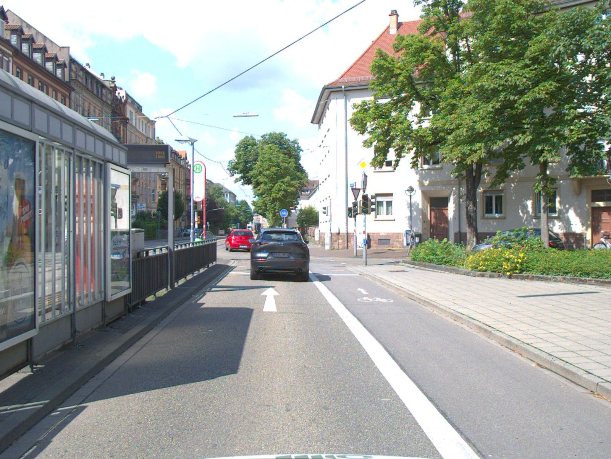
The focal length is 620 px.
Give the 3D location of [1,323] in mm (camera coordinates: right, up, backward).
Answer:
(-2553, -747, -5126)

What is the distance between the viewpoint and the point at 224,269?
22598 mm

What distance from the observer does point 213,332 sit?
9.04 meters

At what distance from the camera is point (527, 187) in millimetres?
35770

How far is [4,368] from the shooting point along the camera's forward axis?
209 inches

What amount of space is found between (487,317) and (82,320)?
6.43 metres

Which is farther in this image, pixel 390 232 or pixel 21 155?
pixel 390 232

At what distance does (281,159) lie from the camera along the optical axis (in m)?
69.8

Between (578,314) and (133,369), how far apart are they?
730 cm

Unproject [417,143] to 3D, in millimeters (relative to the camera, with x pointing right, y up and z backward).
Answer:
(5960, 4356, -32955)

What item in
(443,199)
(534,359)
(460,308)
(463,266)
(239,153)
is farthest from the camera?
(239,153)

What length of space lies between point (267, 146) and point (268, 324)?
67.0m

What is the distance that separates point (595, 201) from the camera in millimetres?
34041

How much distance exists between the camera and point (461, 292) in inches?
560

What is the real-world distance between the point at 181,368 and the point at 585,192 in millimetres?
32420

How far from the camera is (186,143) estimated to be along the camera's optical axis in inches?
751

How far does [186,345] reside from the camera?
7998 millimetres

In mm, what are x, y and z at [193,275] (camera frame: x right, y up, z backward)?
(-3293, -1278, -18014)

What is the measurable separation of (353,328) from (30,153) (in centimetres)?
546

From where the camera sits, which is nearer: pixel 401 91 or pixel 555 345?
pixel 555 345

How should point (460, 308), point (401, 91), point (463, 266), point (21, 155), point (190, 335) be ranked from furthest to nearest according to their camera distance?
point (401, 91) > point (463, 266) > point (460, 308) > point (190, 335) > point (21, 155)

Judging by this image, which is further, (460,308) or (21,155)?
(460,308)

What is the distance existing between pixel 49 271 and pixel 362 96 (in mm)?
35652
